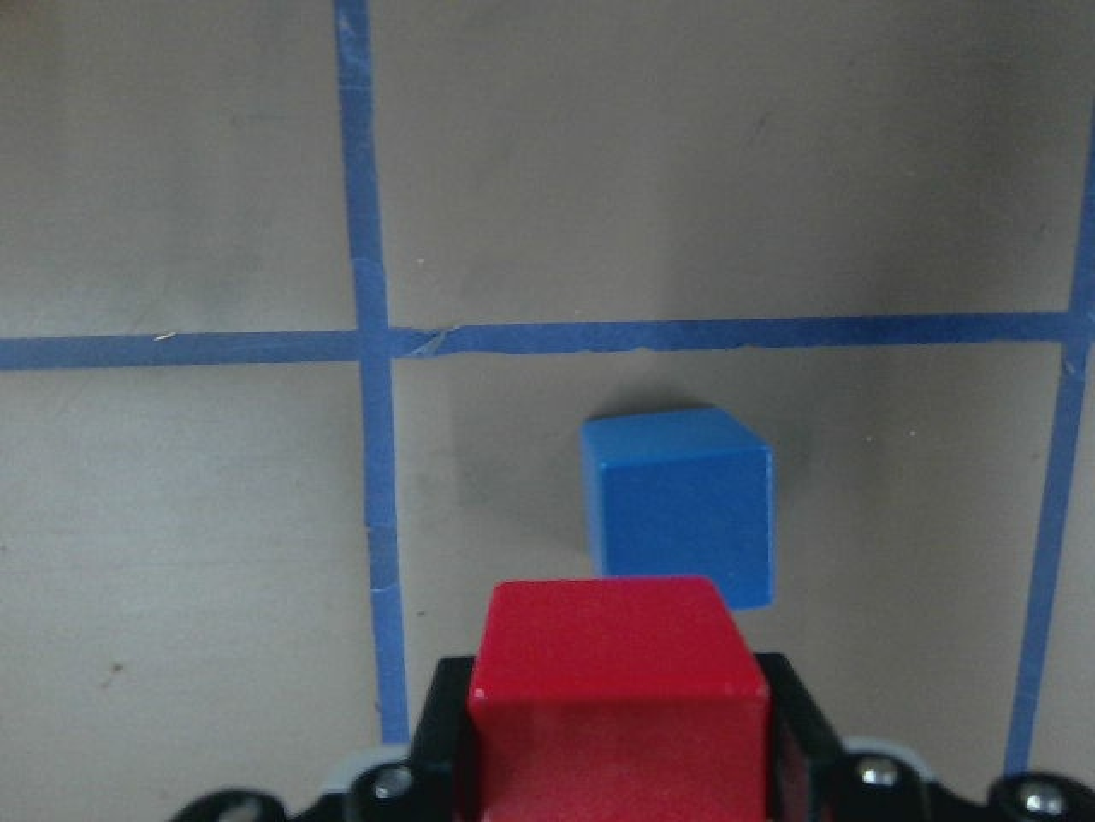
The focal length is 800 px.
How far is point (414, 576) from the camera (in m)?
0.27
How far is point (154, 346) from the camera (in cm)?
24.9
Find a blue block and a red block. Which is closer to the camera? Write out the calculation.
Blue block: at (678, 480), depth ~ 21.8 cm
Red block: at (618, 701), depth ~ 13.1 cm
Comparison: 13.1 < 21.8
Closer: red block
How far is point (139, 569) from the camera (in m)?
0.26
